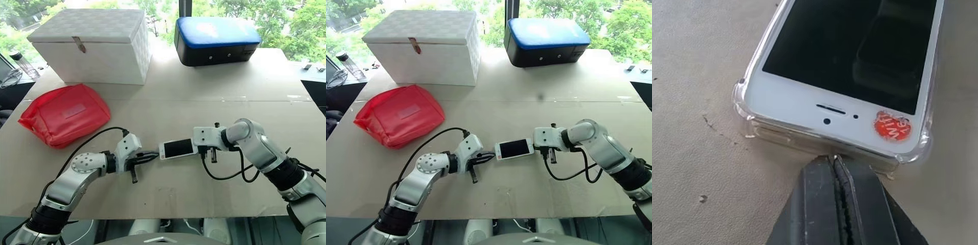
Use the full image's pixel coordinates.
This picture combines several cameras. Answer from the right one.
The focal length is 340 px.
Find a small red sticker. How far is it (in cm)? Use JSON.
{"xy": [892, 126], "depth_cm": 10.2}
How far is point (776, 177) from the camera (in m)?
0.100
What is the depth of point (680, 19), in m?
0.130
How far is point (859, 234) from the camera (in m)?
0.063
